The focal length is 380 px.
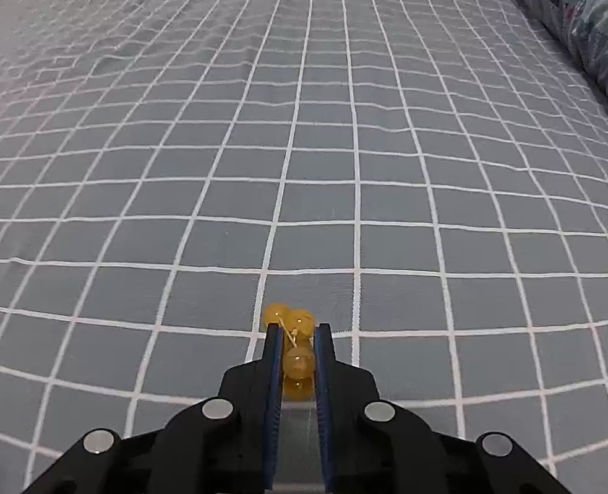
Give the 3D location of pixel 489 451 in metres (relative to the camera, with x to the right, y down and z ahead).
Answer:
(0.036, 0.040, 0.060)

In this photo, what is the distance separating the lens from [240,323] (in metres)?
0.18

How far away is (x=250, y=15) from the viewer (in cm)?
45.3

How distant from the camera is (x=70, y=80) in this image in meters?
0.35

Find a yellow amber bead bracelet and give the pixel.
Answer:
(295, 360)

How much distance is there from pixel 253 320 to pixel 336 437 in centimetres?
11.7

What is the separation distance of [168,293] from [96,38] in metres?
0.46

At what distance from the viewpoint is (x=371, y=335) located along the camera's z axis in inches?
7.09

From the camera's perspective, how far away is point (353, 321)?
18.4 centimetres

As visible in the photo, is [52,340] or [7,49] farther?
[7,49]

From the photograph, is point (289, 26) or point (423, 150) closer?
point (423, 150)

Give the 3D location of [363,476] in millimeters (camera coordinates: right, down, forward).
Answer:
(11, 43, 62)

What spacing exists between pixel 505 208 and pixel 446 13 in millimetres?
435

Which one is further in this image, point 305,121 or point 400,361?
point 305,121

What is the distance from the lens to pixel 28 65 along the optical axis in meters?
0.39

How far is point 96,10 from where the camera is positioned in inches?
19.92

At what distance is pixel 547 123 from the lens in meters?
0.33

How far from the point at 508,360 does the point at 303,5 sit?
0.53m
